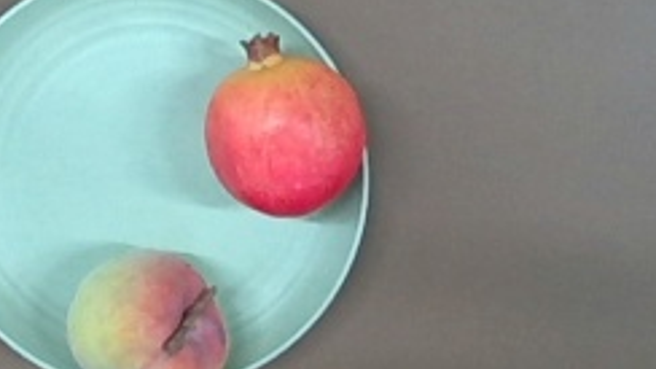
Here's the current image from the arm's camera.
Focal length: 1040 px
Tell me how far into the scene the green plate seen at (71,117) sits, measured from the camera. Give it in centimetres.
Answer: 54.9 cm.
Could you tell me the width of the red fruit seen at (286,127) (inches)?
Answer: 3.0 in.
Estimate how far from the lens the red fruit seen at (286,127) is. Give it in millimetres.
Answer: 475 mm.
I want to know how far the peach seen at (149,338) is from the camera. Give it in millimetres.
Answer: 498 mm.
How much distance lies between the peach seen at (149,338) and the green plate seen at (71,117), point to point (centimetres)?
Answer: 12.7 cm.
